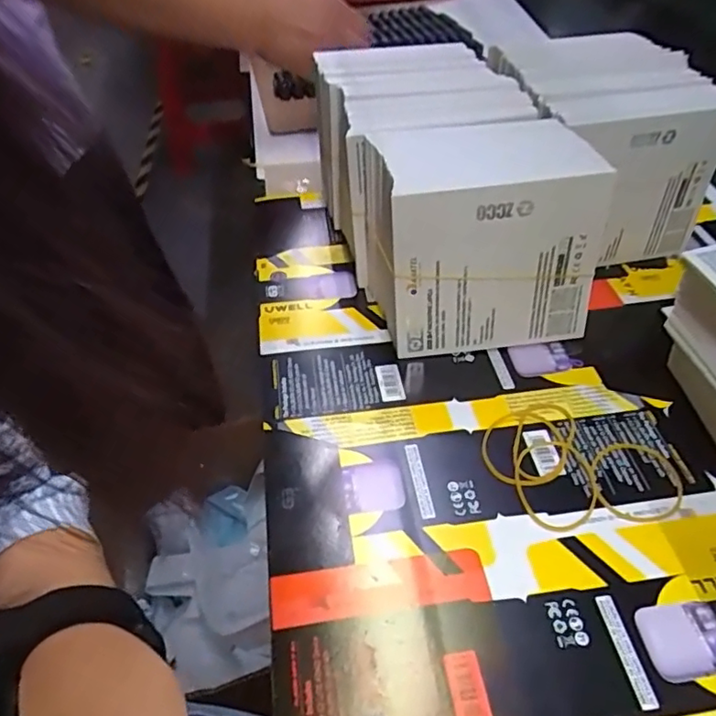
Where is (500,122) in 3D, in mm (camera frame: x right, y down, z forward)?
(89, -147, 372)

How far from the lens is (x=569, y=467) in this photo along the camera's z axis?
1.046ft

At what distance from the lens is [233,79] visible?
2.466 ft

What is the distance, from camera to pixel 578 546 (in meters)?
0.288

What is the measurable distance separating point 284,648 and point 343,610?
1.20 inches

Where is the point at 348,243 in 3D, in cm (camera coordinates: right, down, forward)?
(-0.8, -9.2, 47.9)

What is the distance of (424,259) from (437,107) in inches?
4.89

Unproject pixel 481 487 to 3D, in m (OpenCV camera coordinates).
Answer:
(0.064, 0.068, 0.311)

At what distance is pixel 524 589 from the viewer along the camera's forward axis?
274 millimetres

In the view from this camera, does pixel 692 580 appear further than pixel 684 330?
No

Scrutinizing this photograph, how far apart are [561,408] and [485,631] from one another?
0.140 m

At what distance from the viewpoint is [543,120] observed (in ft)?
1.221

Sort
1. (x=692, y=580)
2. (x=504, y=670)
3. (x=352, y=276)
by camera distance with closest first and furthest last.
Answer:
(x=504, y=670)
(x=692, y=580)
(x=352, y=276)

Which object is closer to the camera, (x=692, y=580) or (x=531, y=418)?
(x=692, y=580)

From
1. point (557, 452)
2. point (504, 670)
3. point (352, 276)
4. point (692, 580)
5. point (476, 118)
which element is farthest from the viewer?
point (352, 276)

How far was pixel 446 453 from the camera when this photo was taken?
0.328 m

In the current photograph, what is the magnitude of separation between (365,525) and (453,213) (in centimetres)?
16.8

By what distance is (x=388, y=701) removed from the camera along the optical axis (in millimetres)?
243

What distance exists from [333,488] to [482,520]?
3.06 inches

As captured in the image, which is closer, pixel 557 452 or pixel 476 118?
pixel 557 452

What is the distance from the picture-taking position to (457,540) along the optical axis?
0.292 meters

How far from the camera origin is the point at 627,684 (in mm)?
246

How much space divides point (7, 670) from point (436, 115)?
0.360 meters
